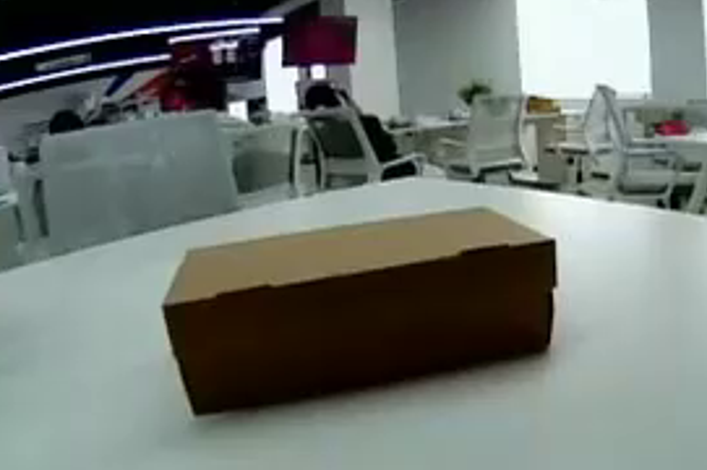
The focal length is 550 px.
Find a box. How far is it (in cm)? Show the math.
Location: (374, 304)
Endpoints: (170, 336), (554, 277)
Size in pixels = √((554 - 170)² + (336 - 277)²) = 389 px
Real size ≈ 30.2 cm
Distance from the camera = focal length · real size / size in pixels = 550 · 30.2 / 389 = 42.7 cm
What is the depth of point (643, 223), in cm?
83.6
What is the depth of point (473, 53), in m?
5.922
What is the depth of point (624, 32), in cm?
474.6
